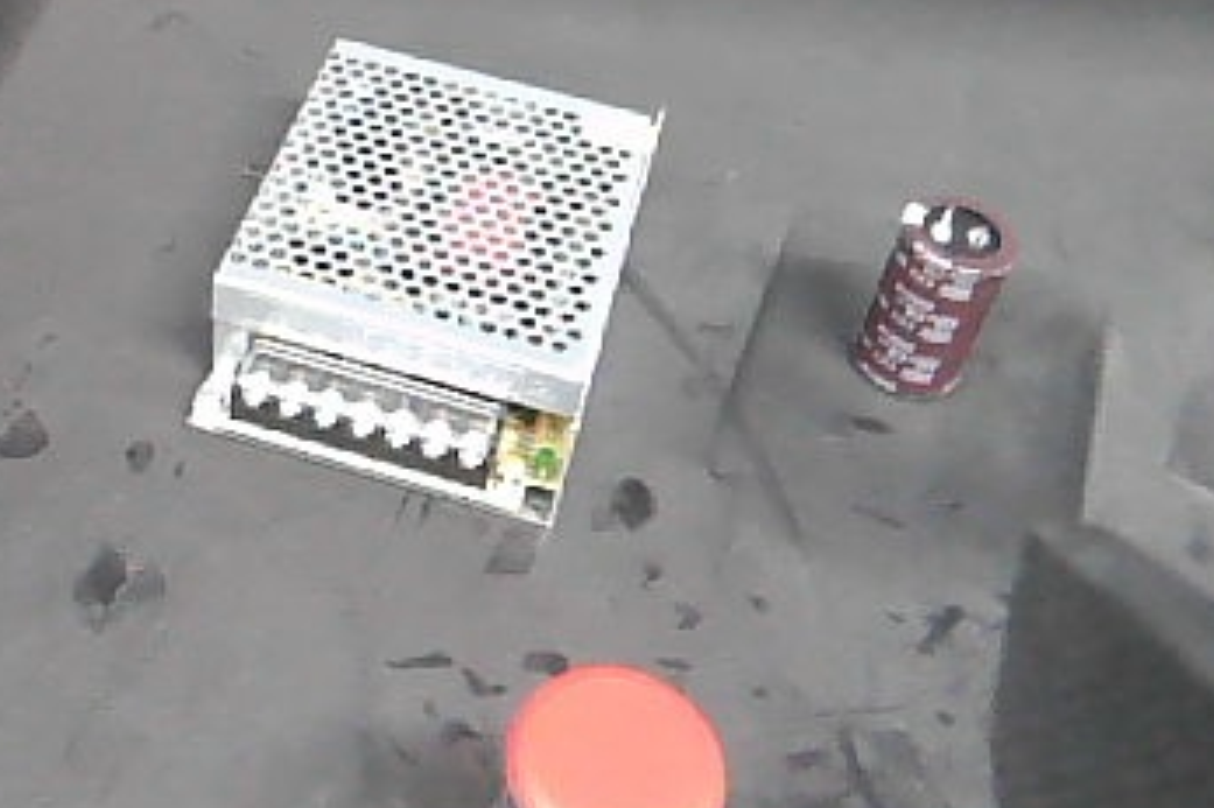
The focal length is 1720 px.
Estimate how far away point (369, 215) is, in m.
0.45
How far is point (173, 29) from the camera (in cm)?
56.6
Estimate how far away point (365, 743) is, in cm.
38.4
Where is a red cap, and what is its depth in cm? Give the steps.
Position in the image: (613, 764)
Opposite edges: (509, 773), (725, 773)
Span in pixels = 725 - 509 = 216 px
Physical span ≈ 3.8 cm
Depth = focal length * physical span / span in pixels = 1720 * 3.8 / 216 = 30.3 cm
